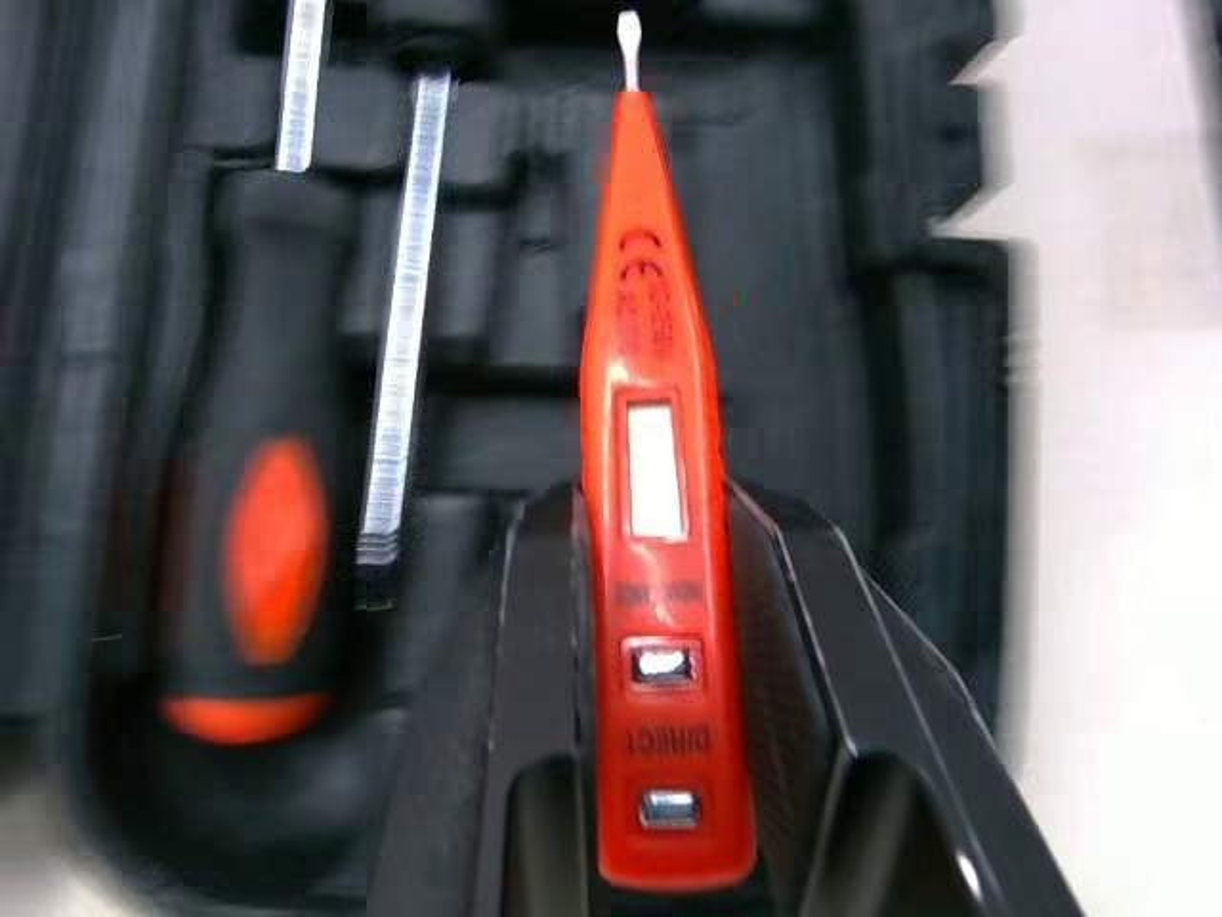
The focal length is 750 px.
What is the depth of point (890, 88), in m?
0.137
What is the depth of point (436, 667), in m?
0.065
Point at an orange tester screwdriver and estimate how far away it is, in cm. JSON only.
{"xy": [650, 480], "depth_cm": 9.1}
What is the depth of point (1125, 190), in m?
0.159
